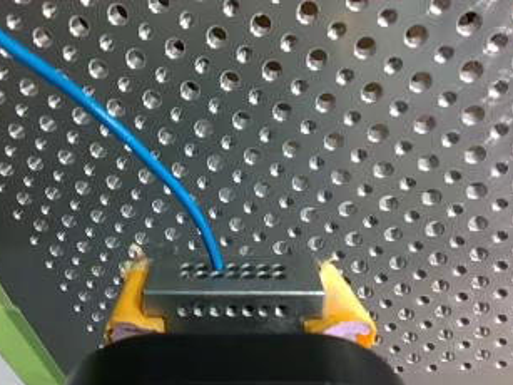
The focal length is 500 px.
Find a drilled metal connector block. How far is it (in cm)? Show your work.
Pixel: (258, 297)
Opposite edges: (144, 293), (323, 293)
Size in pixels = 323 - 144 = 179 px
True size: about 3.9 cm
Distance from the camera = focal length * true size / size in pixels = 500 * 3.9 / 179 = 10.9 cm
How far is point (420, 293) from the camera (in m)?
0.286
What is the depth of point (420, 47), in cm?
20.9
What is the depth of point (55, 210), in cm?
29.7
